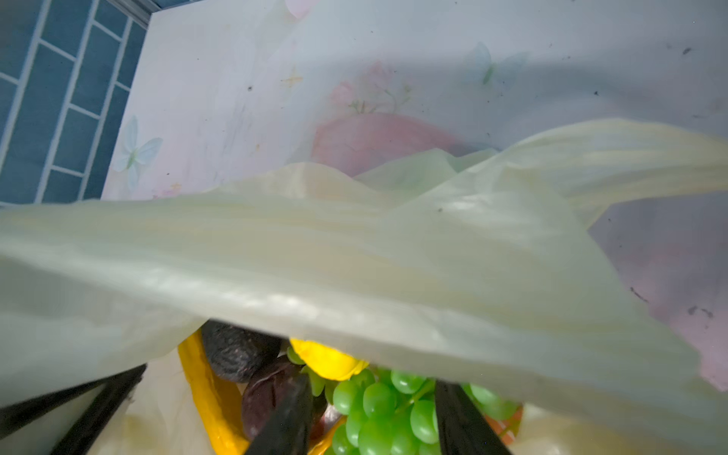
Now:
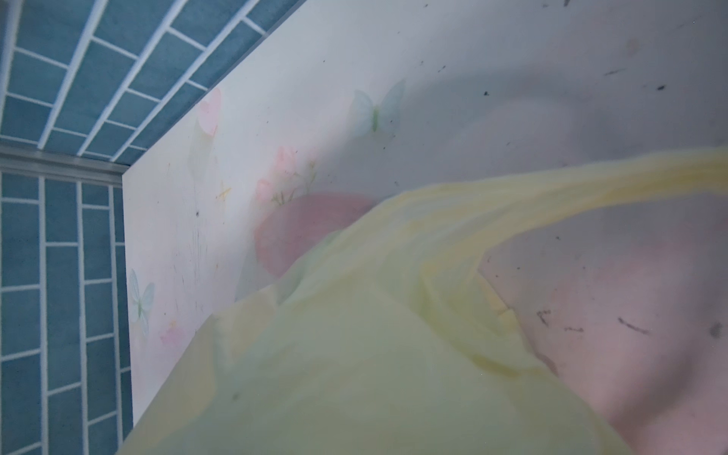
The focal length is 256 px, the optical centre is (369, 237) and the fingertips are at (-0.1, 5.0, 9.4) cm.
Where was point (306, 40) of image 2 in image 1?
out of view
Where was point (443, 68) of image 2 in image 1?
[568, 57]
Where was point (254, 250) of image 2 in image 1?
[311, 145]
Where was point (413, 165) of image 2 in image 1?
[509, 125]
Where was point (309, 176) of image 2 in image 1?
[401, 98]
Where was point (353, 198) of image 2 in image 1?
[440, 133]
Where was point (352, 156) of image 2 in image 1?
[453, 97]
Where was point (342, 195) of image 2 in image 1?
[429, 126]
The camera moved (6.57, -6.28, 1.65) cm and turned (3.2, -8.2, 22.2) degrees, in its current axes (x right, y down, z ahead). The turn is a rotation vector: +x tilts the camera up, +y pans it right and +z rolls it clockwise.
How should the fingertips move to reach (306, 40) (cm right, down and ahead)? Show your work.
Same point in image 1: out of view, so can't triangulate
Depth by eye ≈ 21.4 cm
Right of the camera ≈ -5.3 cm
Down from the camera ≈ -15.5 cm
From the fingertips = (right, down, depth) - fingertips = (-5.3, -15.5, 21.4) - (-0.1, 5.0, 9.4) = (-5.2, -20.5, 12.0) cm
Between the fingers? no
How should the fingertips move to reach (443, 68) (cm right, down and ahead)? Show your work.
Same point in image 1: (568, 57)
Lens distortion: small
Corrected for the turn = (568, 57) rotated by (-3.2, 8.2, -22.2) degrees = (531, -12)
Disparity in x = 531 - 443 = 88 px
Pixels from centre = 531 - 369 = 162 px
Depth = (focal length × move right - pixels from centre × move ahead) / disparity = (256 × 6.57 - 162 × 1.65) / 88 = (1681.92 - 267.3) / 88 = 1414.62 / 88 = 16.1 cm
Right of the camera ≈ 4.6 cm
Down from the camera ≈ -10.1 cm
From the fingertips = (right, down, depth) - fingertips = (4.6, -10.1, 16.1) - (-0.1, 5.0, 9.4) = (4.7, -15.1, 6.7) cm
Between the fingers? no
